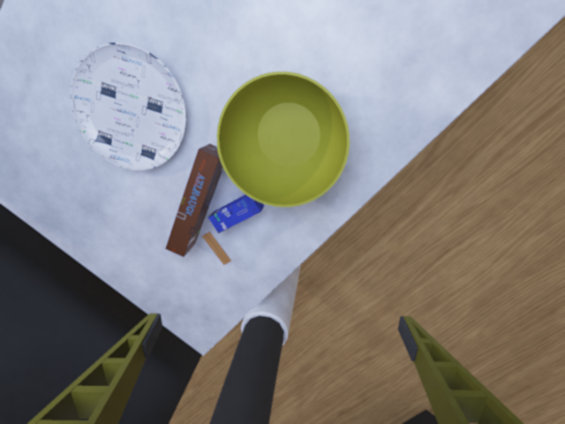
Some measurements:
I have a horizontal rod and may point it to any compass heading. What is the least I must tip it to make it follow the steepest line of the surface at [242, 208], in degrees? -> 0 degrees
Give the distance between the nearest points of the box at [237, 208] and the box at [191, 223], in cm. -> 1 cm
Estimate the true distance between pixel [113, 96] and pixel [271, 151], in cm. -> 26 cm
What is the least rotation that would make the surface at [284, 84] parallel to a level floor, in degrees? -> 59 degrees
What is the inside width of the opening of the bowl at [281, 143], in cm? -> 17 cm
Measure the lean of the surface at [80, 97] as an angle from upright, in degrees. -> 57 degrees
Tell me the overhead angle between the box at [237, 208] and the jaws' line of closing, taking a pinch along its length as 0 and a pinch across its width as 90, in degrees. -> 31 degrees
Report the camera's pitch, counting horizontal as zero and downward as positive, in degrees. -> 68 degrees
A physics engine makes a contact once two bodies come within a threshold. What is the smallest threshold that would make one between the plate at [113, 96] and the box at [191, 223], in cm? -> 4 cm
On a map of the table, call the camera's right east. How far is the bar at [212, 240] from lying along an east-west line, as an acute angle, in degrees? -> 56 degrees
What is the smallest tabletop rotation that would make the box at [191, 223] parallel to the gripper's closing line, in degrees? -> 67 degrees
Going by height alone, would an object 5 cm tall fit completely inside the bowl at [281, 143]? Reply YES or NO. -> YES
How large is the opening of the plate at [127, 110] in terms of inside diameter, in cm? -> 18 cm
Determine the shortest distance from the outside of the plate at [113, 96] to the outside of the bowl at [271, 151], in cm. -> 8 cm
